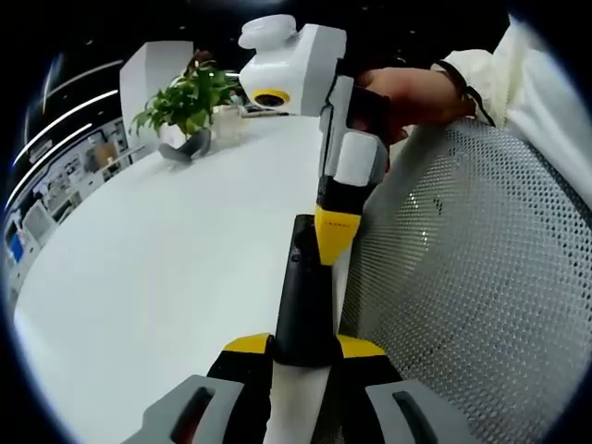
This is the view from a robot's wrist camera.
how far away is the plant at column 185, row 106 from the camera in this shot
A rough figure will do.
About 417 millimeters.
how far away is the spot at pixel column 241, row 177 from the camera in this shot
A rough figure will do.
About 345 millimeters.
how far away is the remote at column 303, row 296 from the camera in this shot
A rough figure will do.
About 125 millimeters.
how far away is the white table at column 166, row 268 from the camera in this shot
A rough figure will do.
About 176 millimeters.
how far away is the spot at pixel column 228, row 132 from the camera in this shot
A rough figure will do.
About 533 millimeters.
